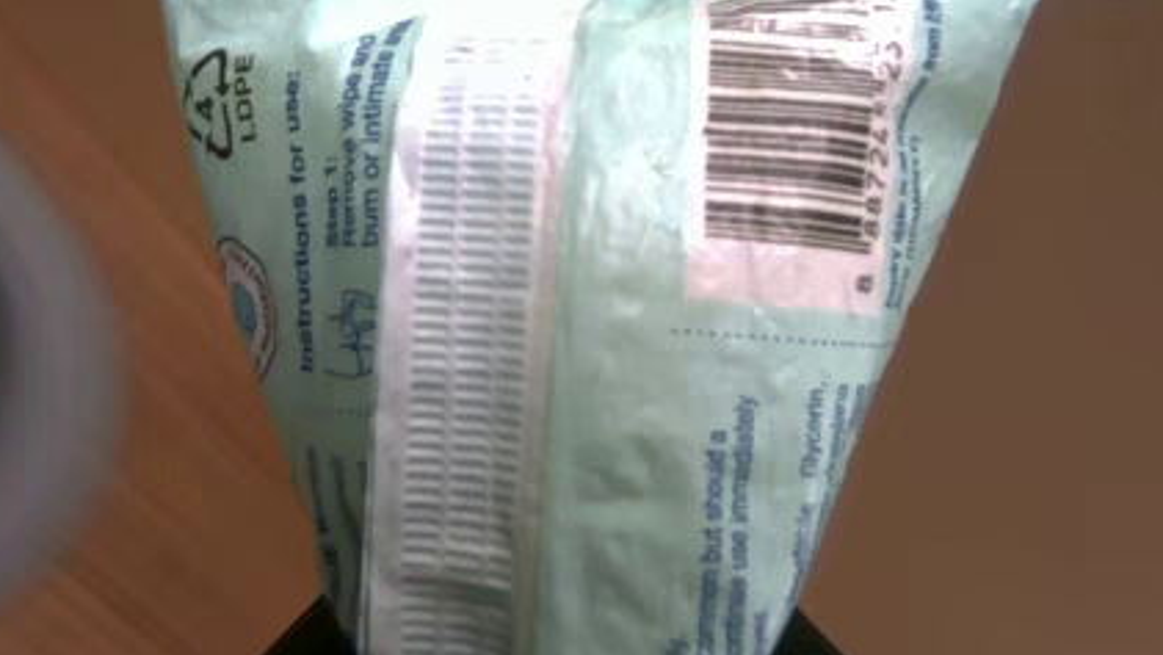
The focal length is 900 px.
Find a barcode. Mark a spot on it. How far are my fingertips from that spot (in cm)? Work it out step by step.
Where the fingertips would meet: pixel (547, 594), depth ≈ 9.5 cm
Barcode: pixel (805, 48), depth ≈ 6.5 cm
Forward = object depth - fingertip depth = 6.5 - 9.5 = -3.0 cm
Right of the fingertips ≈ 1.9 cm
Down from the fingertips ≈ -5.0 cm
Total distance = sqrt(forward^2 + right^2 + down^2) = sqrt((-3.0)^2 + 1.9^2 + (-5.0)^2) = 6.1 cm
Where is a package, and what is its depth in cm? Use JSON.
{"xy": [584, 161], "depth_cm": 6.3}
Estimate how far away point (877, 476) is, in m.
0.629
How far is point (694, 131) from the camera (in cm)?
6.4
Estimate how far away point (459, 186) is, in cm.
6.2
